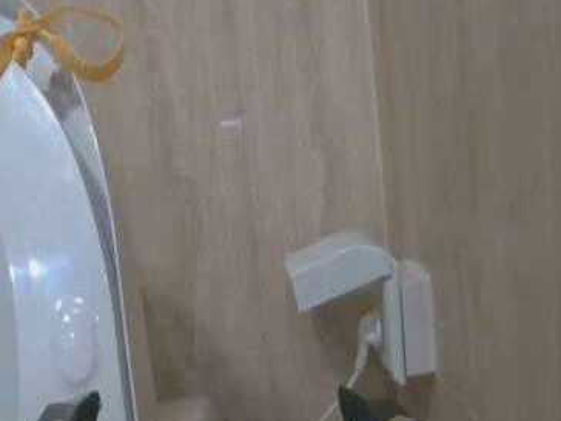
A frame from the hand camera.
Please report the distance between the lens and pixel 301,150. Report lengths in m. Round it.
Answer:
It's roughly 0.73 m from the lens.
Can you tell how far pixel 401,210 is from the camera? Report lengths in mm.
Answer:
669 mm from the camera.
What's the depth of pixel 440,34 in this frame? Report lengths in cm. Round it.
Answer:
About 52 cm from the camera.
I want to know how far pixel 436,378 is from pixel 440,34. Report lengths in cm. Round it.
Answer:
Around 29 cm.
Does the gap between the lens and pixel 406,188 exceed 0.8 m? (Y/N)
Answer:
N
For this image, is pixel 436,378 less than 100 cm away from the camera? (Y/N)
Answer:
Y
